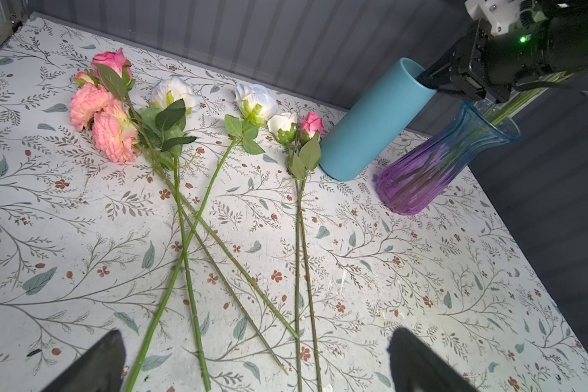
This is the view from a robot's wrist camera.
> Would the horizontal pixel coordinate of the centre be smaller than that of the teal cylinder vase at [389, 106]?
Yes
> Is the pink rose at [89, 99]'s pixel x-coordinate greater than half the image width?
No
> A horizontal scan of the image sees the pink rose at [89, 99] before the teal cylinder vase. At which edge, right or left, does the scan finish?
Right
